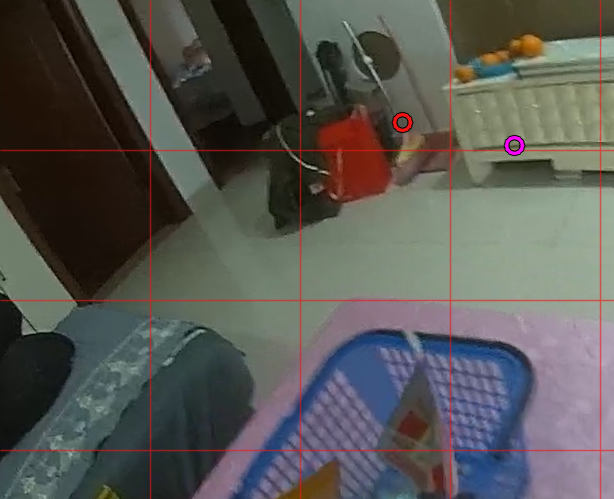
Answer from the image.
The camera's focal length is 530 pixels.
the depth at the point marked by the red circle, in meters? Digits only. 2.21
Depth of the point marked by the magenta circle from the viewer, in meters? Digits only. 1.63
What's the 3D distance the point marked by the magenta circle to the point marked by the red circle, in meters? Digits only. 0.67
